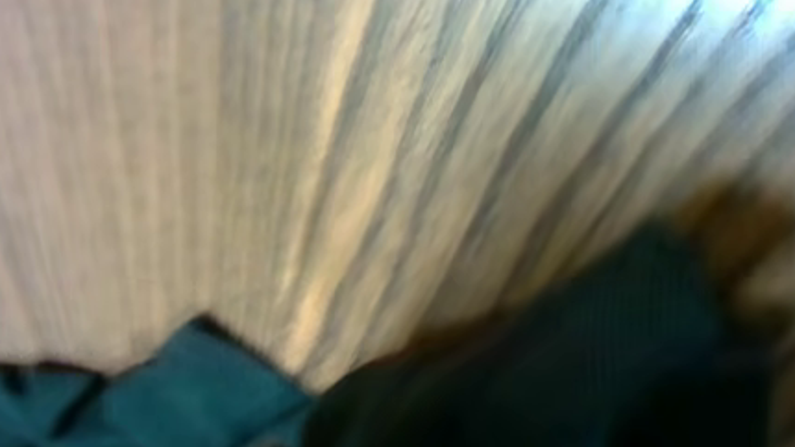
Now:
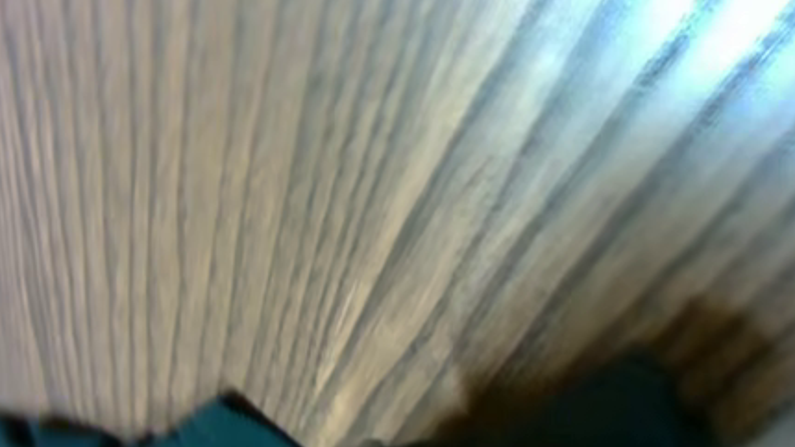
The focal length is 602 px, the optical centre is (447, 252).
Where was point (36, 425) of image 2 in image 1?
[28, 370]
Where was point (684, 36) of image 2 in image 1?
out of view
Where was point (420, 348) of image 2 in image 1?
[375, 237]
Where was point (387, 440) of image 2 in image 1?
[355, 343]
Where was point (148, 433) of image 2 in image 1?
[132, 366]
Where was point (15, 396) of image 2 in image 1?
[5, 342]
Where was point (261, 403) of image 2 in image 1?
[231, 321]
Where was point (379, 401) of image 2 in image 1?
[343, 302]
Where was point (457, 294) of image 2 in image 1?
[405, 171]
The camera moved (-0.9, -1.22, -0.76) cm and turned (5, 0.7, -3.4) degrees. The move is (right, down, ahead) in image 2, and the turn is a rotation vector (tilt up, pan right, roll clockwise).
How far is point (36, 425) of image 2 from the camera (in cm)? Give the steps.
Match in image 1: (28, 370)
Lens distortion: small
Corrected for the turn = (28, 370) rotated by (-5, -0.7, 3.4) degrees = (1, 401)
Shift in x = 1 − 36 = -35 px
Pixels from centre = 1 − 447 = -446 px
Depth = (focal length × move right − pixels from centre × move ahead) ÷ shift = (602 × (-0.9) − (-446) × (-0.76)) ÷ (-35) = (-541.8 − 338.96) ÷ (-35) = -880.76 ÷ (-35) = 25.2 cm
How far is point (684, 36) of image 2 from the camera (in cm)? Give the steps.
Match in image 1: out of view, so can't triangulate
Estimated depth ≈ 7.0 cm
